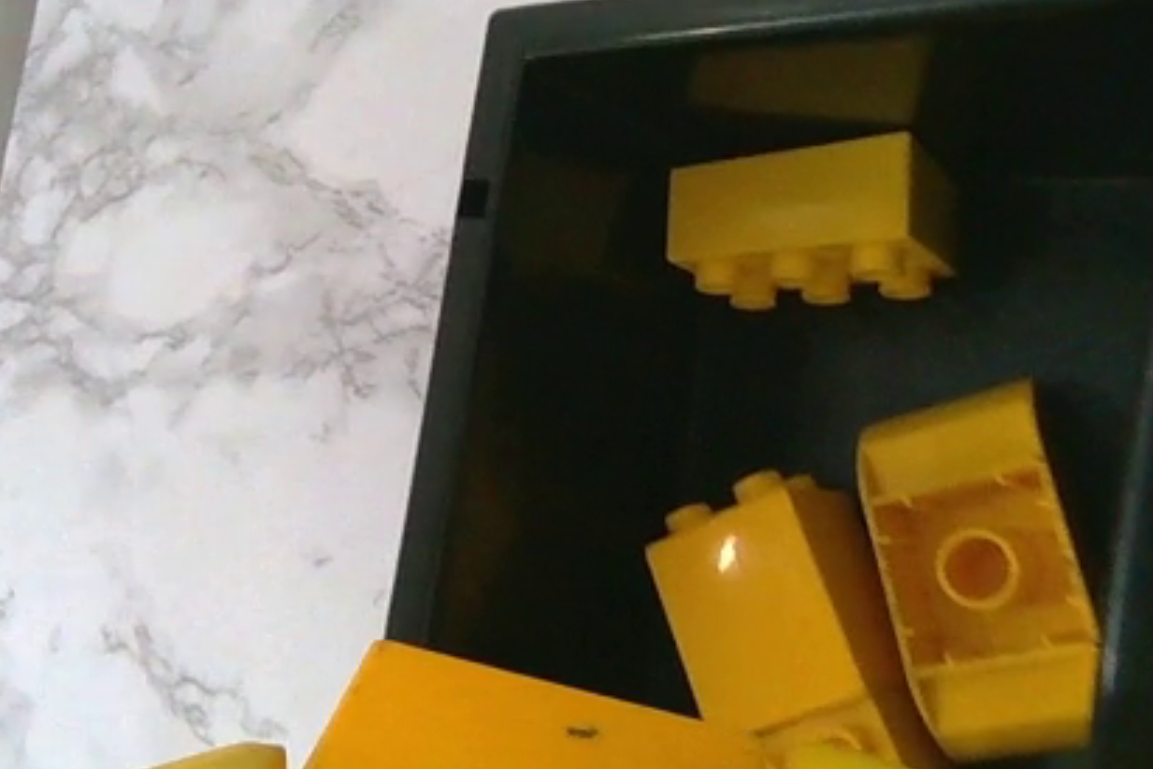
Suppose you trimmed away the right half of the picture. Would most of the black bin at x=1095, y=110 remain?
Answer: no
Which half of the picture (right or left) would you mask so that the yellow lego at x=997, y=624 stays visible?
Answer: left
